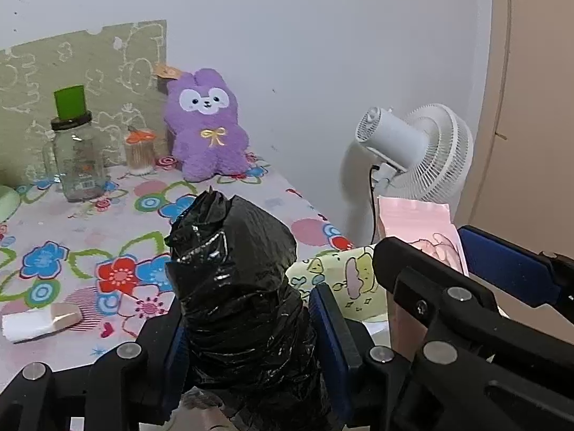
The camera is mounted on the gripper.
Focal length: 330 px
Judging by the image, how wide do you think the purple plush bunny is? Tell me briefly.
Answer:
The purple plush bunny is approximately 11.7 centimeters in width.
